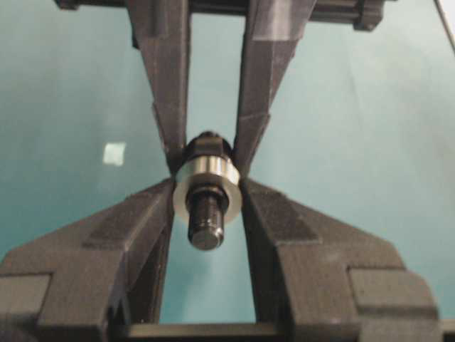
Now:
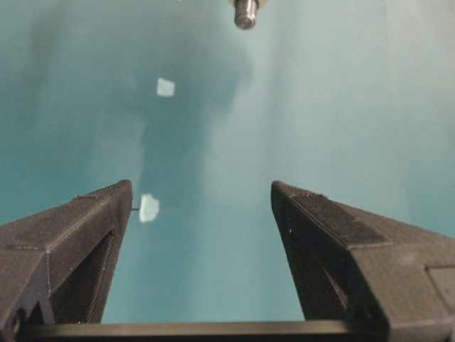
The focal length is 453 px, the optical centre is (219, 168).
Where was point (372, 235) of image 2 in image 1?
on the gripper
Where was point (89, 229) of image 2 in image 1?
on the gripper
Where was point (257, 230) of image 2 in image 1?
out of view
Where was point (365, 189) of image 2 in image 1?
out of view
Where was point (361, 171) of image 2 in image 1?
out of view
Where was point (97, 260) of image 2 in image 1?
on the gripper
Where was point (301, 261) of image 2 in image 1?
on the gripper
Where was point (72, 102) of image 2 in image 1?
out of view
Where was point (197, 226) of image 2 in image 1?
out of view
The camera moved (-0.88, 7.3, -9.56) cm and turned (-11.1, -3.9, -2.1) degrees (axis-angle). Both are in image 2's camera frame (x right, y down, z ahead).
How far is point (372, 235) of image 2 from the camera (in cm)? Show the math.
Match in image 1: it moves with the camera, so can't triangulate
Estimated depth ≈ 8.7 cm
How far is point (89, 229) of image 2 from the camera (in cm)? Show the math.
Match in image 1: it moves with the camera, so can't triangulate
Estimated depth ≈ 10.4 cm
